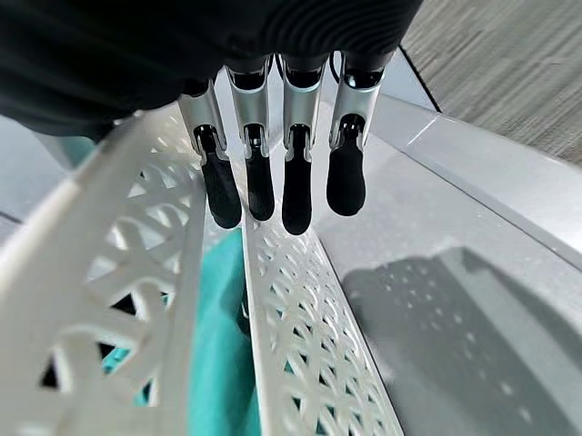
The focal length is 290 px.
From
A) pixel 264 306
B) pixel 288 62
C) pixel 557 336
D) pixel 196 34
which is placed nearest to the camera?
pixel 196 34

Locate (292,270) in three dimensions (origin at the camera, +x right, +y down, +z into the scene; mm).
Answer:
(7, 19, 139)

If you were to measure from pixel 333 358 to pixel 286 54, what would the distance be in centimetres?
10.5

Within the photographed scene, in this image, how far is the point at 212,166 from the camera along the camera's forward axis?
97mm

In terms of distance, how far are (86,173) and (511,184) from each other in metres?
0.22

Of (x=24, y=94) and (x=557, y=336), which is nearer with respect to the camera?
(x=24, y=94)

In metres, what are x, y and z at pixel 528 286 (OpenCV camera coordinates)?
(0.126, 0.028, 0.143)

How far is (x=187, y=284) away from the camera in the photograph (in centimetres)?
7.1

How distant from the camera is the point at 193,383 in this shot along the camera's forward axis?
18.6 cm

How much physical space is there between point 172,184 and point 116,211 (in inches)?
0.98

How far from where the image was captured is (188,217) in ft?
0.28

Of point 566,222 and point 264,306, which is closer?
point 264,306

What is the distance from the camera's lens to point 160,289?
6.3 centimetres

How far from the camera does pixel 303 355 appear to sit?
0.320 feet

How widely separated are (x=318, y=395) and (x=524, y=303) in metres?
0.12

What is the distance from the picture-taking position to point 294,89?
90mm

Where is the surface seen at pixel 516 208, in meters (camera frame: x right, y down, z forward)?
(0.142, -0.013, 0.170)

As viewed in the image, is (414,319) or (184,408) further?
(414,319)

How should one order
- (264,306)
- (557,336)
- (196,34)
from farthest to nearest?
(557,336) > (264,306) > (196,34)

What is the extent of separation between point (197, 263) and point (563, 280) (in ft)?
0.55

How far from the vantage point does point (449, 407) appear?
0.452 ft

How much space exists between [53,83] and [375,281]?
21.2cm

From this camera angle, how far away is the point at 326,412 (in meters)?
0.09
